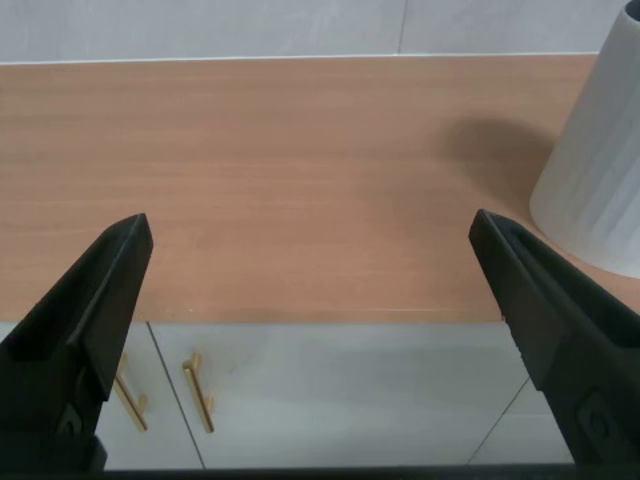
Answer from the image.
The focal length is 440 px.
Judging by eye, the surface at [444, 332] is 42.0 cm from the camera.
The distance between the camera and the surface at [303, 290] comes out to 39.7 cm.
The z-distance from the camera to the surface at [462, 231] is 47.1 cm.
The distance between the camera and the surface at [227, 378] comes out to 46.1 cm.
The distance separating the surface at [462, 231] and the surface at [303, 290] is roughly 18.8 cm.
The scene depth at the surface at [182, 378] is 45.9 cm.
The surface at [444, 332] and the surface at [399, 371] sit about 8.3 cm from each other.
